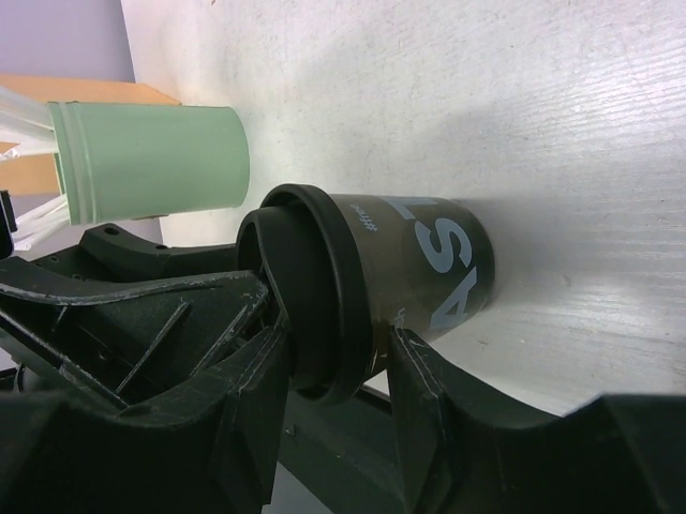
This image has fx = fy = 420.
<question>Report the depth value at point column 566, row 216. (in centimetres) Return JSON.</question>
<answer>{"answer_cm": 17.0}</answer>
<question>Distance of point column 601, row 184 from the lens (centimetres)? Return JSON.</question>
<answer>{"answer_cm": 15.7}</answer>
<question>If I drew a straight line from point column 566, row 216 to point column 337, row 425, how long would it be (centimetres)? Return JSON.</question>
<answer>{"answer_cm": 26.8}</answer>
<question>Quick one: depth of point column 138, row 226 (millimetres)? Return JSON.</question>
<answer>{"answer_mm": 772}</answer>
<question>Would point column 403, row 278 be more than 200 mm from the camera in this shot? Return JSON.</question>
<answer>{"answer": false}</answer>
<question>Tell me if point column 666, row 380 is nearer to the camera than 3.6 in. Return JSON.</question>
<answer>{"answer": false}</answer>
